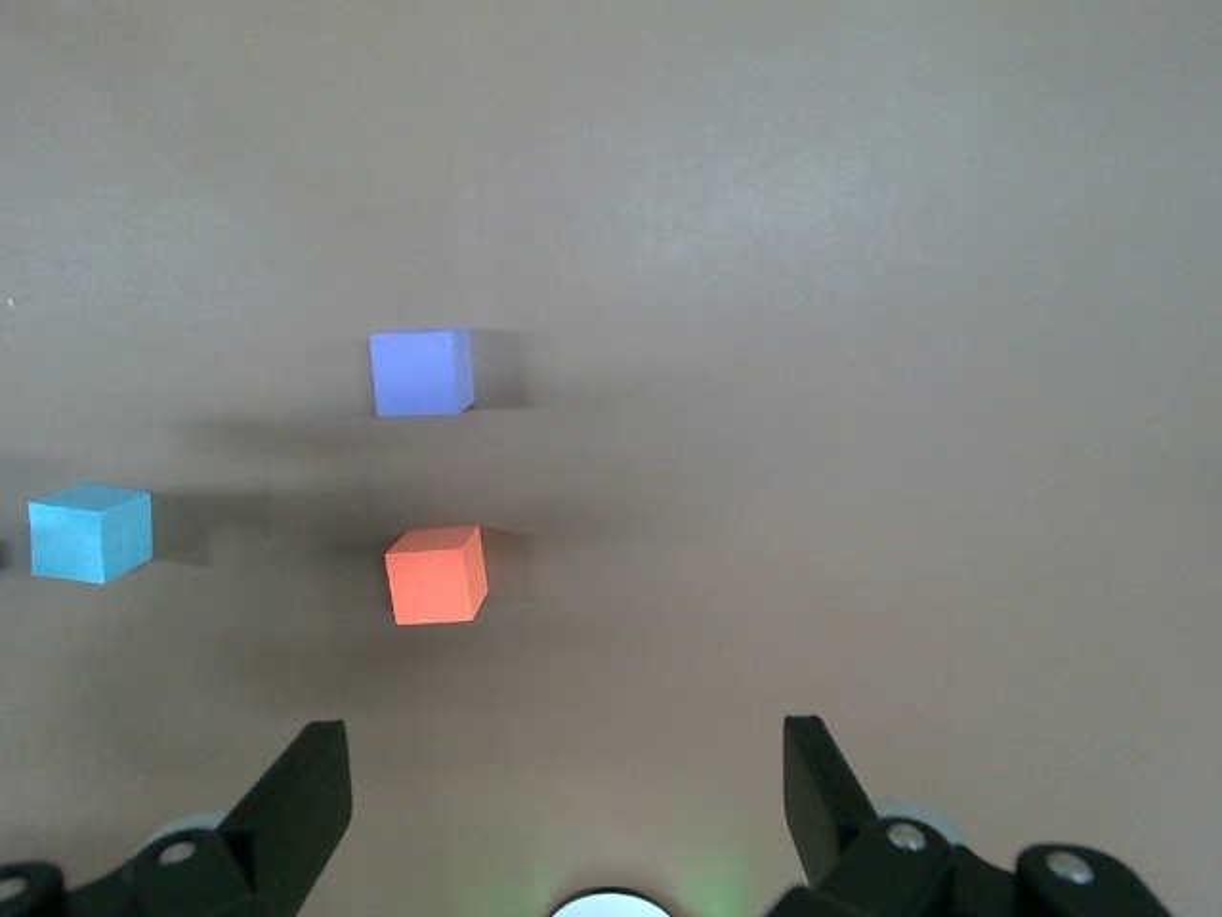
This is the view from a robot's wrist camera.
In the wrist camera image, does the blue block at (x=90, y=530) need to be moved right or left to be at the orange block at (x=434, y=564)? Right.
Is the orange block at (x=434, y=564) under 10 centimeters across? Yes.
